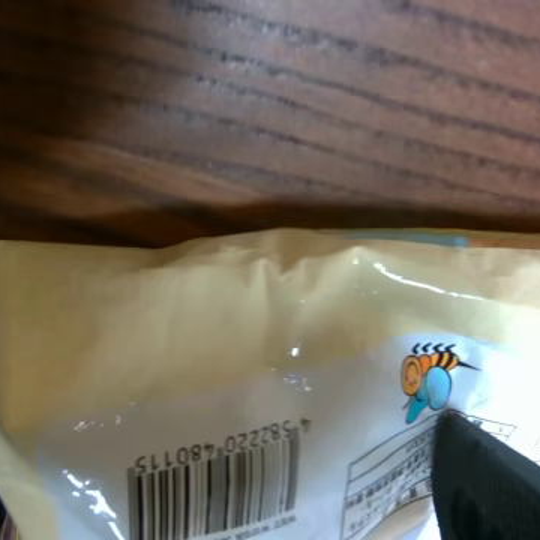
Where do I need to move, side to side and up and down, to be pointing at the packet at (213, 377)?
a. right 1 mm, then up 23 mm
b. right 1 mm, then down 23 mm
a.

